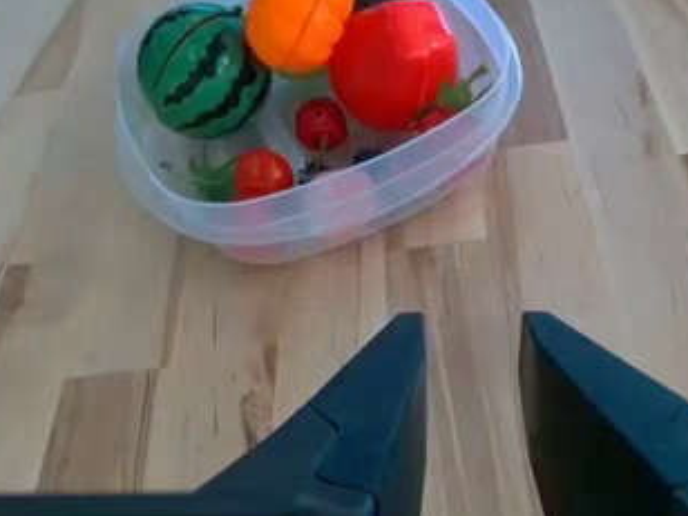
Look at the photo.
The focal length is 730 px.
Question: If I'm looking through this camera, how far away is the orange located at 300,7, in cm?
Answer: Somewhere near 29.0 centimeters.

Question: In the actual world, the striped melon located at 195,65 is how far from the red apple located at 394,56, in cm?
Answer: ~8.4 centimeters

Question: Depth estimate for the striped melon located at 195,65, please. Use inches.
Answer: 12.0 inches.

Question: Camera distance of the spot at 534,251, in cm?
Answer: It's about 28.3 centimeters away.

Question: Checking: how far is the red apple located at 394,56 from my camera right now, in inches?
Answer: It's roughly 11.4 inches from the lens.

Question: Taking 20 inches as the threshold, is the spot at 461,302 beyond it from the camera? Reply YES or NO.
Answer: NO

